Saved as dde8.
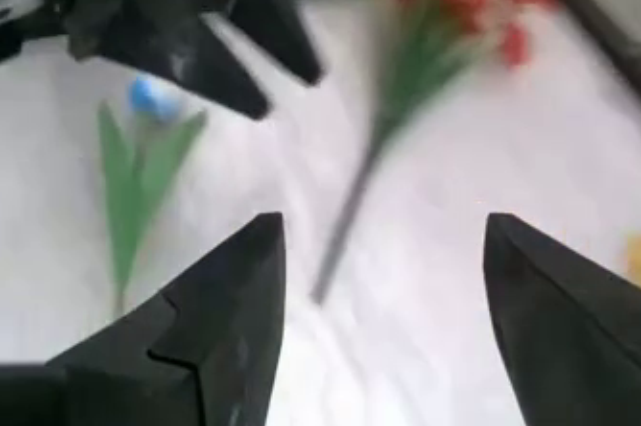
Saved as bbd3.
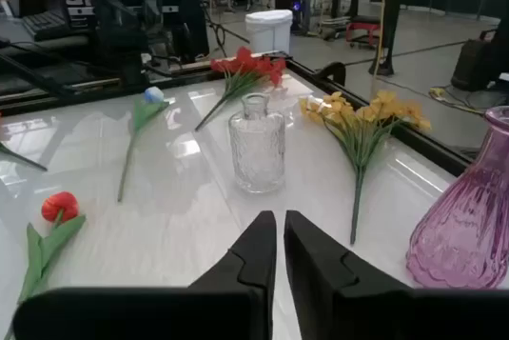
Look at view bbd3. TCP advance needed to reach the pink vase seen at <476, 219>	8.6cm
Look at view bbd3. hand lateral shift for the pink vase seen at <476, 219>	right 14.2cm
